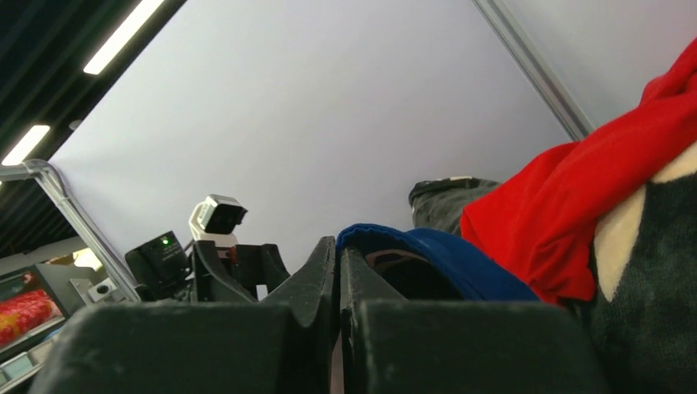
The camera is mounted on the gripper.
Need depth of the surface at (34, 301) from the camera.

Its depth is about 329.8 cm.

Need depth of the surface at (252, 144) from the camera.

Its depth is about 77.2 cm.

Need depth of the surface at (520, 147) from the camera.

Its depth is about 66.5 cm.

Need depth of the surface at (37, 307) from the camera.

Its depth is about 325.7 cm.

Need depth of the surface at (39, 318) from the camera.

Its depth is about 327.7 cm.

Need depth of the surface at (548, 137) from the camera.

Its depth is about 65.1 cm.

